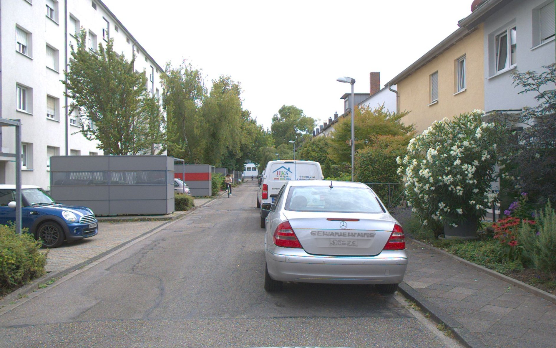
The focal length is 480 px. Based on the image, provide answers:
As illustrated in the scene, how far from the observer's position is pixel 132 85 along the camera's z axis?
23083mm

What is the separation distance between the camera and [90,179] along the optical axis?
18.8 meters

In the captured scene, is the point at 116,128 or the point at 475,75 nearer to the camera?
the point at 475,75

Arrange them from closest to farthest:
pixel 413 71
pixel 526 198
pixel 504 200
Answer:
pixel 526 198 → pixel 504 200 → pixel 413 71

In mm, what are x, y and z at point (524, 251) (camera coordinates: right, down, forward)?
(3740, 1111, 7164)

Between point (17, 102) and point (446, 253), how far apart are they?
22840 millimetres

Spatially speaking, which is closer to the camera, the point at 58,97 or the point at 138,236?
the point at 138,236

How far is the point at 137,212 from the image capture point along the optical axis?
18.8 meters

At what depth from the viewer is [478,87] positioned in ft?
50.6

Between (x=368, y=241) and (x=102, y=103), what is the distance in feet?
68.4

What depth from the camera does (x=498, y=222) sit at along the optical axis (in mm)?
7195

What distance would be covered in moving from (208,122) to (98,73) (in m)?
25.5

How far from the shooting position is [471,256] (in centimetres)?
790

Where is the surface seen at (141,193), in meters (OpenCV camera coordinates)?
(-5.40, 0.74, 18.85)

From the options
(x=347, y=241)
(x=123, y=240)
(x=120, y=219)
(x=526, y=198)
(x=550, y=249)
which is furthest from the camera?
(x=120, y=219)

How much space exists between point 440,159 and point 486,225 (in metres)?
3.11

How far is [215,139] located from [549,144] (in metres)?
44.7

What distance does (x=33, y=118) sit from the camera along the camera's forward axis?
2537 centimetres

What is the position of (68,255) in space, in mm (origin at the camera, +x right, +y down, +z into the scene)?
(-4405, 1638, 10068)

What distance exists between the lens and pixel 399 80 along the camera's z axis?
917 inches

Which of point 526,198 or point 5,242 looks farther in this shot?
point 526,198

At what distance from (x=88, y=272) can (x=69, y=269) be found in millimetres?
423

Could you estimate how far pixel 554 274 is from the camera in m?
6.53
